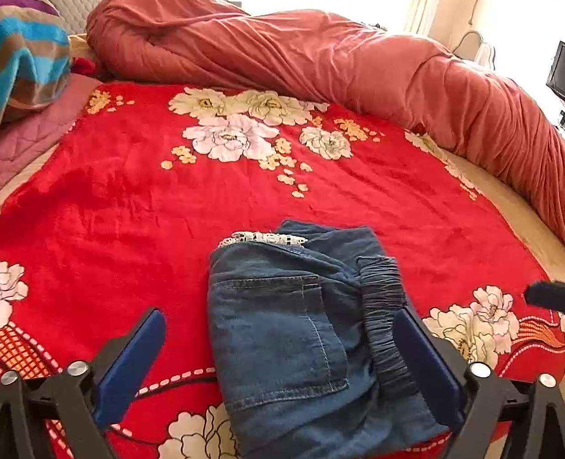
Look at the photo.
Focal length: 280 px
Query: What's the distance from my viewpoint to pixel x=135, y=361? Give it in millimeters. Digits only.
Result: 78
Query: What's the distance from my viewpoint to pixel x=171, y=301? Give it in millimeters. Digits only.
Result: 219
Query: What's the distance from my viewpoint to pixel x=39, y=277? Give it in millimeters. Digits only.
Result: 188
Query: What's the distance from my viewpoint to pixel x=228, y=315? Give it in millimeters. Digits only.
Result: 192
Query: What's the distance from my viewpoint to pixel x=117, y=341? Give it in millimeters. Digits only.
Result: 78
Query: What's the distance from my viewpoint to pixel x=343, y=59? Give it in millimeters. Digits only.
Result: 609
